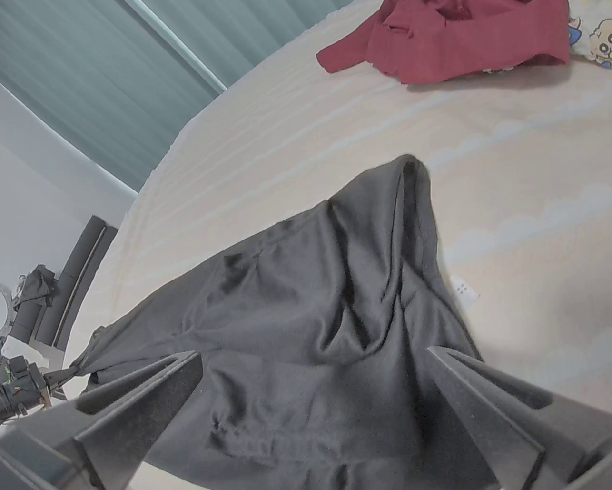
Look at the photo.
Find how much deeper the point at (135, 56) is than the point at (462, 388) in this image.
Roughly 1.095 metres.
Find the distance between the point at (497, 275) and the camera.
0.114 metres, roughly.
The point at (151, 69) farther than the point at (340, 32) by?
About 0.750 metres further away.
